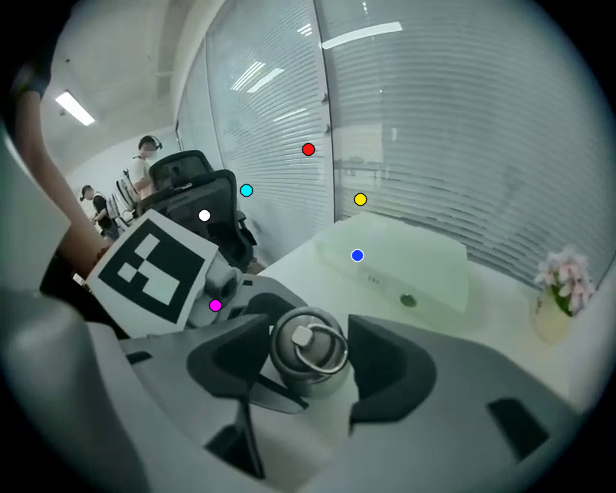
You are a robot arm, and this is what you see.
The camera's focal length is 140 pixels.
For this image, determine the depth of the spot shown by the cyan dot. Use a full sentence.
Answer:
The distance from the camera to the spot shown by the cyan dot is 0.979 m.
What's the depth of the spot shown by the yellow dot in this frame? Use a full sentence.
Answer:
The spot shown by the yellow dot lies at roughly 0.470 m from the camera.
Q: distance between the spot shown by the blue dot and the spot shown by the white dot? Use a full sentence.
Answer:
The spot shown by the white dot lies at a distance from the spot shown by the blue dot of about 0.750 m.
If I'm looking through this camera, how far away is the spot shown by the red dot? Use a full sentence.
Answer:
Relative to the camera, the spot shown by the red dot sits at a depth of 0.501 m.
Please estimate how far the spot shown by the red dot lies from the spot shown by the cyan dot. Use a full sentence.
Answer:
The spot shown by the cyan dot lies at a distance from the spot shown by the red dot of about 0.656 m.
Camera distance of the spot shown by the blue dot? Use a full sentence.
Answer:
Looking through the camera, the spot shown by the blue dot is about 0.272 m away.
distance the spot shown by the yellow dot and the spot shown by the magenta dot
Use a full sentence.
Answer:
The segment joining the spot shown by the yellow dot and the spot shown by the magenta dot has a length of 0.493 m.
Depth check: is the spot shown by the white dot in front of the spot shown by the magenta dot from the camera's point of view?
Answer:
no
